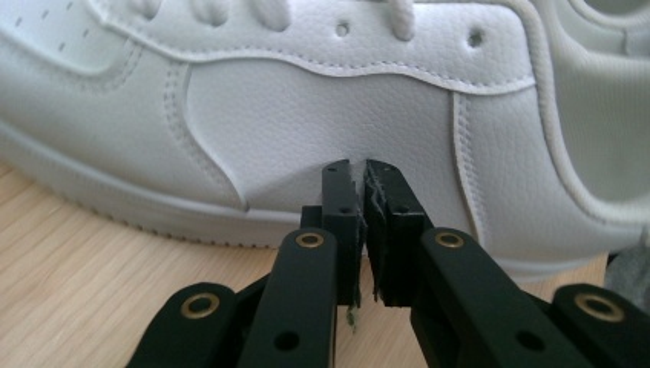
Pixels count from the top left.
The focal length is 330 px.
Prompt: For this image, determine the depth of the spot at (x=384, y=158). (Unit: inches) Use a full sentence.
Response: The spot at (x=384, y=158) has a depth from the camera of 4.5 in.

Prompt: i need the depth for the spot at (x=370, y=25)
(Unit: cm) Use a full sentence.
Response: The spot at (x=370, y=25) is at a depth of 9.9 cm.

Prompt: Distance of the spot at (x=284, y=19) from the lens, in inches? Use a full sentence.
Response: In this image, the depth of the spot at (x=284, y=19) is roughly 3.8 in.

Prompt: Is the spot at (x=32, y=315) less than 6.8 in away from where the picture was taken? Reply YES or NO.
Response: YES.

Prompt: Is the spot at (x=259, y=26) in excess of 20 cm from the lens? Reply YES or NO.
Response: NO.

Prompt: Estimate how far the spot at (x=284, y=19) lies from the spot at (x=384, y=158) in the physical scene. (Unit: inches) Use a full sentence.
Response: The distance of the spot at (x=384, y=158) from the spot at (x=284, y=19) is about 2.1 in.

